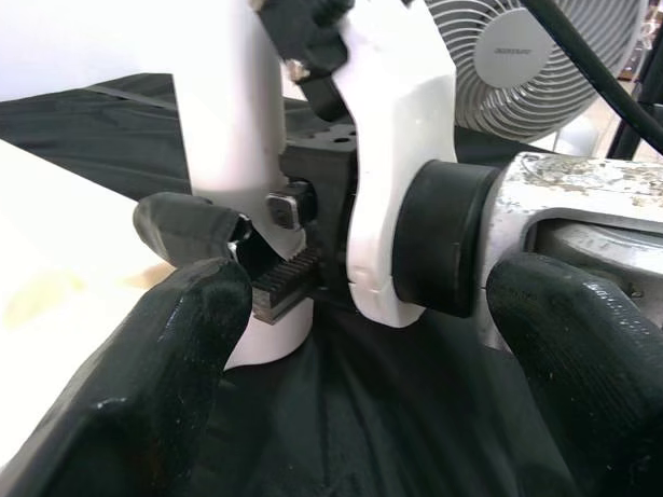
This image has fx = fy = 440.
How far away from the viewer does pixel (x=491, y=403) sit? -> 17.1 cm
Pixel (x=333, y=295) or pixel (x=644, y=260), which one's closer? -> pixel (x=644, y=260)
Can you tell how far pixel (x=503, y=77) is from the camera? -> 42.6 cm
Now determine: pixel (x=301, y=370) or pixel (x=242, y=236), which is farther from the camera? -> pixel (x=301, y=370)
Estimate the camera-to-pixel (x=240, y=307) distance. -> 9.6 cm
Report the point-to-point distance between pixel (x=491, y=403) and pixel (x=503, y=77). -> 35.7 cm
